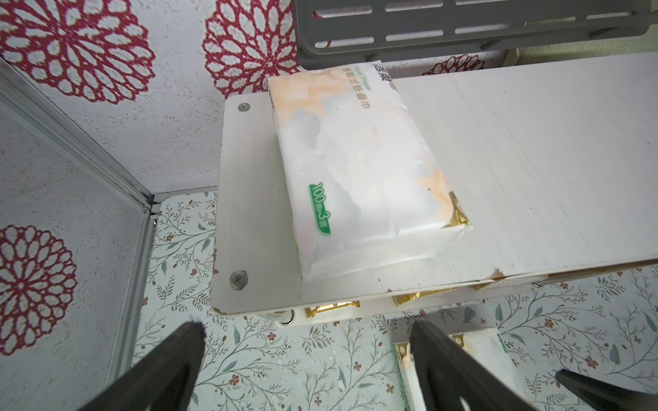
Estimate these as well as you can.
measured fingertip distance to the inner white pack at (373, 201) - 6.5 cm
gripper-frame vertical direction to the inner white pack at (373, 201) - up
